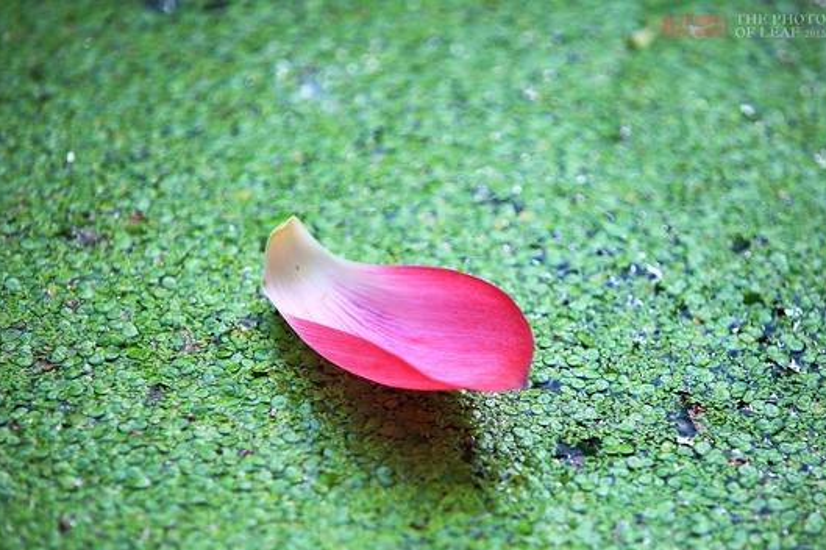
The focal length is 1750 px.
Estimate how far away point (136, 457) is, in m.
0.49
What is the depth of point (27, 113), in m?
0.60
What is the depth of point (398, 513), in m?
0.48
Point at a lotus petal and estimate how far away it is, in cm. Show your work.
Pixel: (398, 317)
Edge pixels: (264, 274), (530, 361)
Span in pixels = sqrt((530 - 264)**2 + (361 - 274)**2) = 280 px
Physical span ~ 8.0 cm
Distance from the camera = focal length * physical span / span in pixels = 1750 * 8.0 / 280 = 50.0 cm
